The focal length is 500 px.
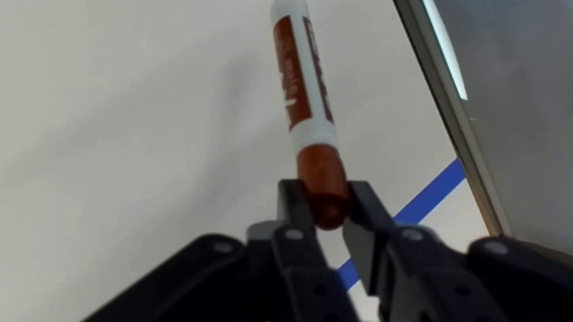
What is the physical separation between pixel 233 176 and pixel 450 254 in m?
0.230

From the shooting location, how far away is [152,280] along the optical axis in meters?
0.105

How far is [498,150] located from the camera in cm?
146.1

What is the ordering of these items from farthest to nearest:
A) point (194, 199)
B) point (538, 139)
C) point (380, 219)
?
point (538, 139) → point (194, 199) → point (380, 219)

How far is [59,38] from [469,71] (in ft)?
4.126

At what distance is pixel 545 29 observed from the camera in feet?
3.831

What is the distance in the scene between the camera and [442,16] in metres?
1.315

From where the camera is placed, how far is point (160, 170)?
318mm

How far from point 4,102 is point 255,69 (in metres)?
0.160

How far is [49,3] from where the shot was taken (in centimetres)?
26.7

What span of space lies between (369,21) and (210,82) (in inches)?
5.42

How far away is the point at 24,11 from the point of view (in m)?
0.261

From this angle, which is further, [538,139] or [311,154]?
[538,139]

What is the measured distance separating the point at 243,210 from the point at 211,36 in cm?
12.4

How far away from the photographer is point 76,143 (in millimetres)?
287

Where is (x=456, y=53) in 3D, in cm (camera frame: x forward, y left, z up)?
(136.0, -44.0, 28.2)

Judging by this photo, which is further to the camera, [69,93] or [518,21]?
[518,21]

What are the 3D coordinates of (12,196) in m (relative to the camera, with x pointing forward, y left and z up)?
(0.273, 0.159, -0.021)

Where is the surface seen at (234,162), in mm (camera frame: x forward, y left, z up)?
(345, 37, -1)

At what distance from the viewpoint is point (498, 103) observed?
136.4 centimetres

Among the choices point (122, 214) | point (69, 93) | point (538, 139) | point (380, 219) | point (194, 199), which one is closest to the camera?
point (380, 219)

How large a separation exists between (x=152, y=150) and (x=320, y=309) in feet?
0.791

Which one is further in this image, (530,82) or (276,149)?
(530,82)
